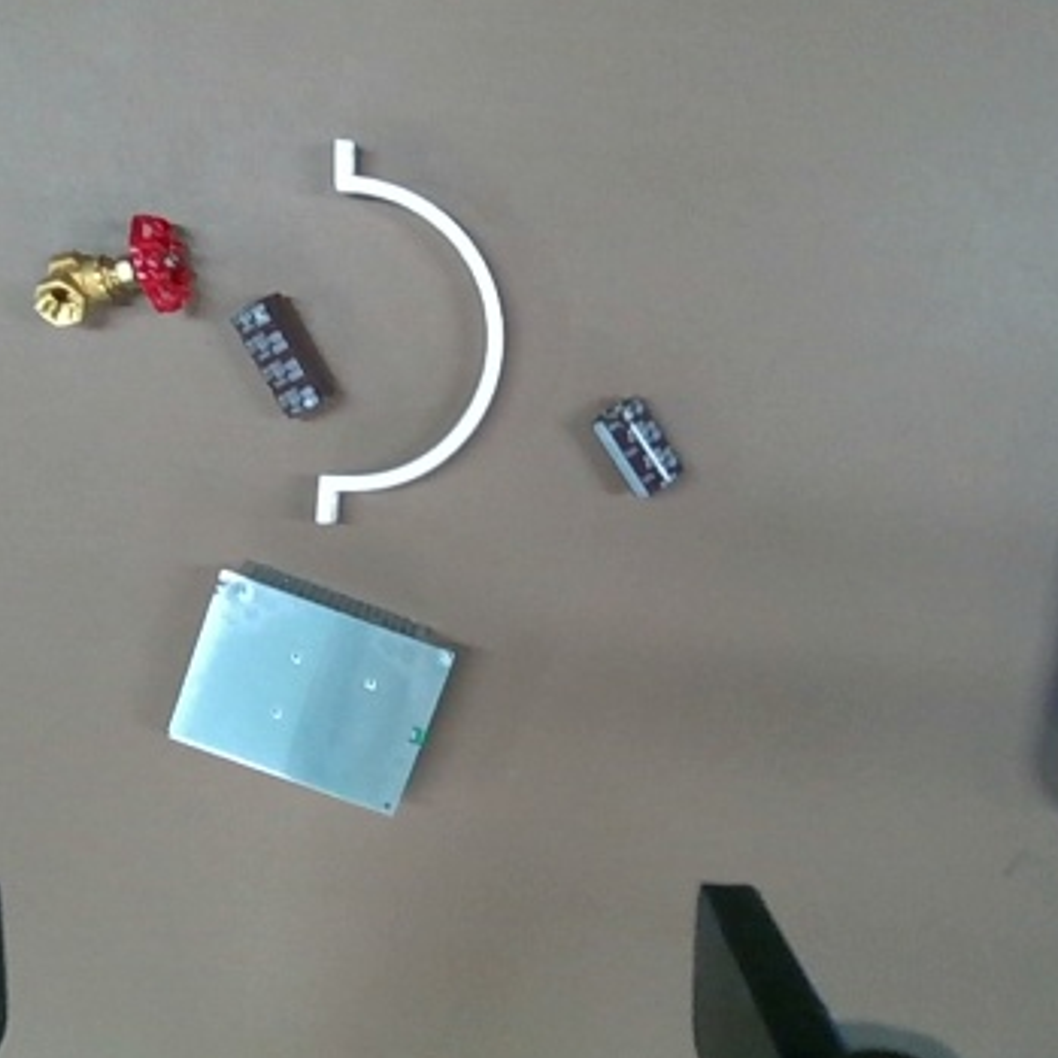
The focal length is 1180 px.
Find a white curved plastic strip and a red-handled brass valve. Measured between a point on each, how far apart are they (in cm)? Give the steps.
White curved plastic strip: pixel (347, 180), depth ≈ 59.7 cm
Red-handled brass valve: pixel (86, 280), depth ≈ 60.1 cm
Gap across the image ≈ 14.3 cm
Depth gap = 60.1 - 59.7 = 0.4 cm
Straight-line distance = √(gap across the image² + depth gap²) = √(14.3² + 0.4²) = 14.3 cm
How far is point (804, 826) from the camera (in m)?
0.666
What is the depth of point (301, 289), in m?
0.628
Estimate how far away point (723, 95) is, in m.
0.605
